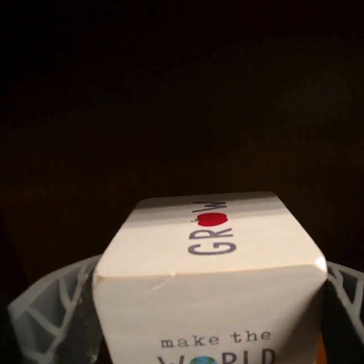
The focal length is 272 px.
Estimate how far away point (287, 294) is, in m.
0.083
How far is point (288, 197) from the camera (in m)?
0.344
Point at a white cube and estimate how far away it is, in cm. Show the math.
Pixel: (206, 305)
Endpoints: (101, 328), (322, 286)
Size in the image = √((322 - 101)² + (328 - 286)²) = 225 px
Real size ≈ 7.3 cm
Depth = focal length × real size / size in the image = 272 × 7.3 / 225 = 8.8 cm
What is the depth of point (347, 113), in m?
0.316
